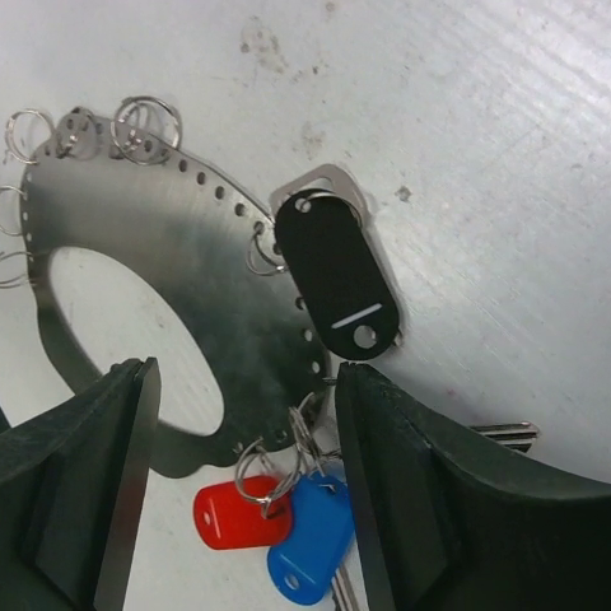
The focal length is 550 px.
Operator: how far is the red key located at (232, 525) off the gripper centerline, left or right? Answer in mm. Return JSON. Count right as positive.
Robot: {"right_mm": -5}
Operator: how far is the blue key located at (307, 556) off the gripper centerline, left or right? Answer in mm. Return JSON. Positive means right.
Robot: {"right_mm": 19}
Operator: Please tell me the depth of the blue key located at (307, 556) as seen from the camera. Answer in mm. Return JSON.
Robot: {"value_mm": 173}
